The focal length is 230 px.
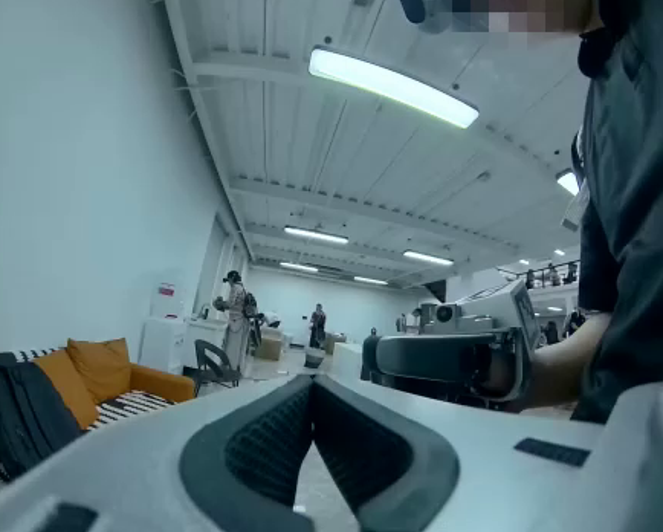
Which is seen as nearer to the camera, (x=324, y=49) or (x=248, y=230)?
(x=324, y=49)

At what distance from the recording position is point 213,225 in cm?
340.3

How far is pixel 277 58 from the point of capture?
1.329 metres

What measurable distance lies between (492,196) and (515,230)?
125.6cm

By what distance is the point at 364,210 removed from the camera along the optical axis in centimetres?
339.2

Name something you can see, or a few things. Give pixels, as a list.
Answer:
- backpack (23, 416)

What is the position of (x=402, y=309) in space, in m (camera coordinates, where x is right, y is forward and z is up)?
(1.625, 5.151, -0.990)

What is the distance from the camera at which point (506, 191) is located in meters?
2.546

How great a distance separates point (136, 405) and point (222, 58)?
7.837 ft

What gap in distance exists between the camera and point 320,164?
2.614m

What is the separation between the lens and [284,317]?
455.8cm

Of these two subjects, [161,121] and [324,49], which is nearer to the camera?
[324,49]

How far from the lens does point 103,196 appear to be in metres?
0.955

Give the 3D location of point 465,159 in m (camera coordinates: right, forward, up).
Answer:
(1.449, 2.197, 1.127)

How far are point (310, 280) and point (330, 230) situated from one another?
1202mm

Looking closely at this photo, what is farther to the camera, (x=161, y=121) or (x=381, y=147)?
(x=381, y=147)

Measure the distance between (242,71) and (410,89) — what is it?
1171mm

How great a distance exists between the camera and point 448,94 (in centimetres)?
119.7
